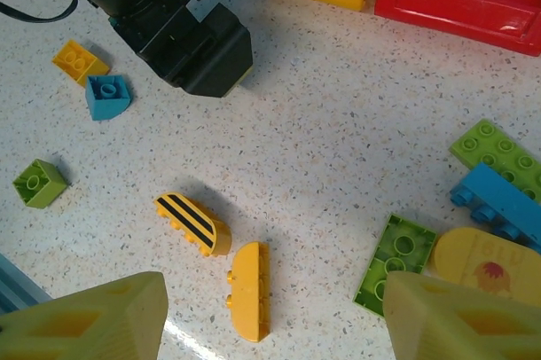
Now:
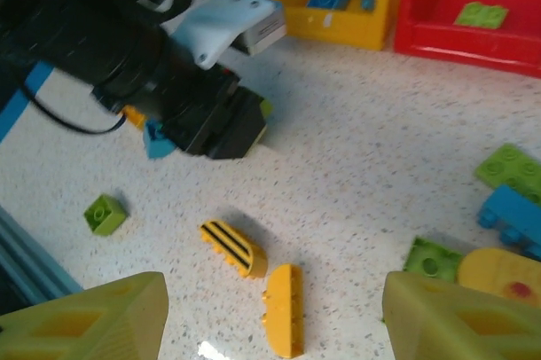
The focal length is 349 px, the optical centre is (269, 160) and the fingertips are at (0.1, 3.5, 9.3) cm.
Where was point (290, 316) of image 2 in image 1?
[258, 297]
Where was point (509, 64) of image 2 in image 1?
[493, 35]
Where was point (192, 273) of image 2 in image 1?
[147, 249]
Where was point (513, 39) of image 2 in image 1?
[501, 7]
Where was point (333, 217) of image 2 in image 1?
[303, 191]
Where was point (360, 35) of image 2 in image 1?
out of view
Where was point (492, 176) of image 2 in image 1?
[468, 153]
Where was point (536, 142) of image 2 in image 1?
[510, 119]
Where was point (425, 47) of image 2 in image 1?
[409, 10]
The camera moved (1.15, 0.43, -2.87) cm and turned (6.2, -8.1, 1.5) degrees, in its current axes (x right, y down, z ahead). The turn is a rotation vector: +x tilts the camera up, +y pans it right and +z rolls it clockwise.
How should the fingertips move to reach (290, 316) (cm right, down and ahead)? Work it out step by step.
In image 1: (258, 297)
Lens distortion: small
Without the rotation = (258, 297) rotated by (-6.2, 8.1, -1.5) degrees = (313, 343)
Parallax in y = 343 − 316 = 27 px
Pixels from centre = 343 − 160 = 183 px
Depth = (focal length × move down − pixels from centre × move ahead) ÷ parallax = (349 × 0.43 − 183 × (-2.87)) ÷ 27 = (150.07 − (-525.21)) ÷ 27 = 675.28 ÷ 27 = 25.0 cm
Right of the camera = (x − centre x) × depth ÷ focal length = (290 − 269) × 25.0 ÷ 349 = 1.5 cm
Down from the camera = (y − centre y) × depth ÷ focal length = (316 − 160) × 25.0 ÷ 349 = 11.2 cm
From the fingertips = (right, down, depth) − fingertips = (1.5, 11.2, 25.0) − (0.1, 3.5, 9.3) = (1.4, 7.7, 15.7) cm
Between the fingers? no
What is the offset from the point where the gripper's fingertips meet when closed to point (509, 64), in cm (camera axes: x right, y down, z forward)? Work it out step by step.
In image 1: (493, 35)
Lens distortion: small
Without the rotation = (493, 35) rotated by (-6.2, 8.1, -1.5) degrees = (557, 58)
Parallax in x = 557 − 509 = 48 px
Pixels from centre = 557 − 269 = 288 px
Depth = (focal length × move right − pixels from centre × move ahead) ÷ parallax = (349 × 1.15 − 288 × (-2.87)) ÷ 48 = (401.35 − (-826.56)) ÷ 48 = 1227.91 ÷ 48 = 25.6 cm
Right of the camera ≈ 17.9 cm
Down from the camera ≈ -7.2 cm
From the fingertips = (right, down, depth) − fingertips = (17.9, -7.2, 25.6) − (0.1, 3.5, 9.3) = (17.8, -10.7, 16.3) cm
Between the fingers? no
